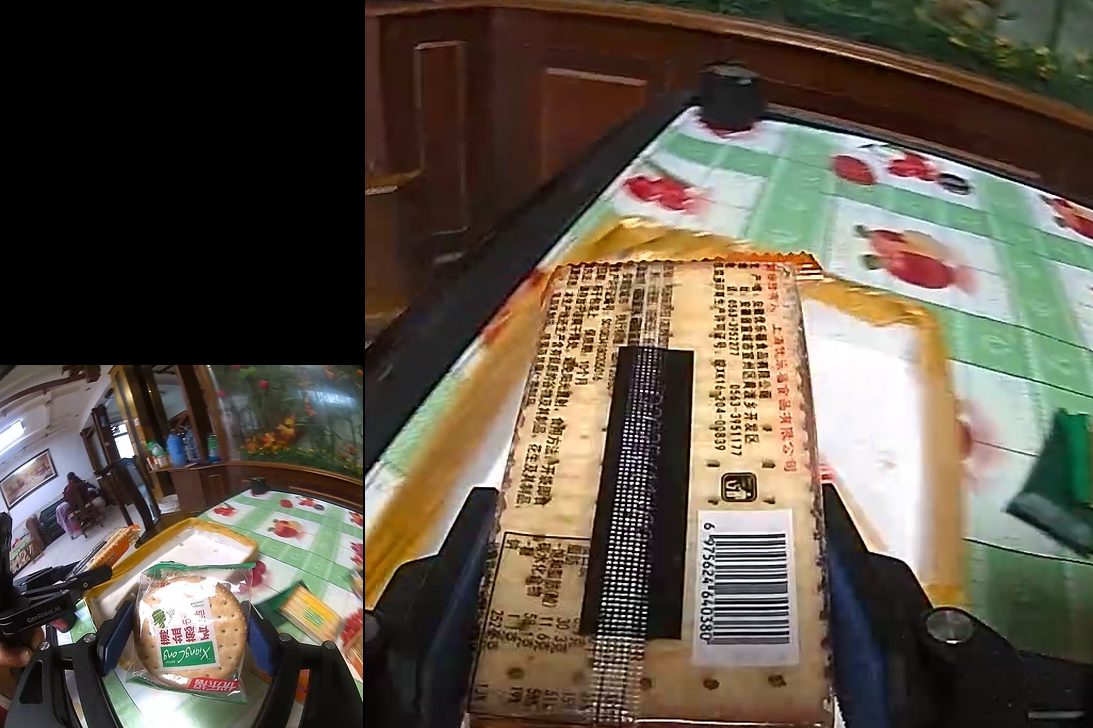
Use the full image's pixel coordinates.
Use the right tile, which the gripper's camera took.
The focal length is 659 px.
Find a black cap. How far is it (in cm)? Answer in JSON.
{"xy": [732, 95], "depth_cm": 59.9}
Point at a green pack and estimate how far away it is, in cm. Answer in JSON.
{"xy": [1067, 484], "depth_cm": 27.1}
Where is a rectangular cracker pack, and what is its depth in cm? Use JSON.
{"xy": [658, 473], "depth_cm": 10.8}
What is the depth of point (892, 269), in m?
0.433
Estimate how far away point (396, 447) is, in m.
0.253
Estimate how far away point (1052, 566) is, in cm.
24.1
